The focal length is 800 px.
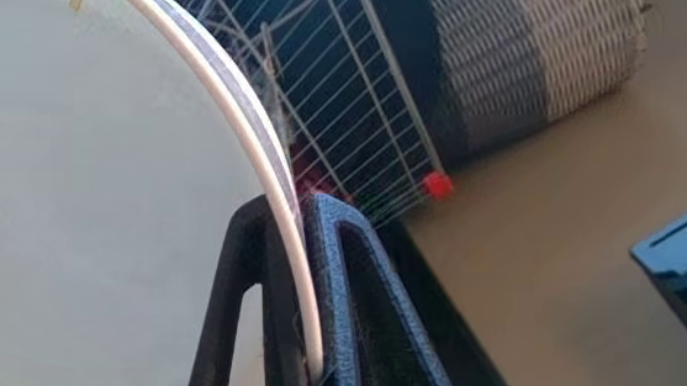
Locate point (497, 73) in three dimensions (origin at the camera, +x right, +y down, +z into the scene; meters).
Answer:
(0.186, -0.146, 1.032)

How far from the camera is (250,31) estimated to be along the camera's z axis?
3.129ft

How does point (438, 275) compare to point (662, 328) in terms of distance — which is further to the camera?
point (438, 275)

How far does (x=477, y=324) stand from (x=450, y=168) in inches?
8.97

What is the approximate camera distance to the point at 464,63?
3.342 feet

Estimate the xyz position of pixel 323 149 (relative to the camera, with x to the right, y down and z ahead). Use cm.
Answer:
(-2.8, -5.4, 103.7)

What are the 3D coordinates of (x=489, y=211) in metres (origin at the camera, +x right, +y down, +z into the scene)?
(0.194, 0.028, 1.125)

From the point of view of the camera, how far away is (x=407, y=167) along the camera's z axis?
3.491 feet

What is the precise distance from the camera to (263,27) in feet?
3.075

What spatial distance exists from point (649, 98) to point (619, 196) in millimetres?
160

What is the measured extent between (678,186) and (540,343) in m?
0.244

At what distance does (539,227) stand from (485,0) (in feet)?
0.957

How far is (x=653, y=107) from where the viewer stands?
42.69 inches

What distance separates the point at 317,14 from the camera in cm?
95.7

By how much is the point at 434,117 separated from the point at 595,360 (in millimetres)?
351

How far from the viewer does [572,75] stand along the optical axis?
1.064 m

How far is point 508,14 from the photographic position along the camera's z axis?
101.5 cm

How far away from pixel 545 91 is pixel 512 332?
31.2cm

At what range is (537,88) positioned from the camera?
1056 millimetres
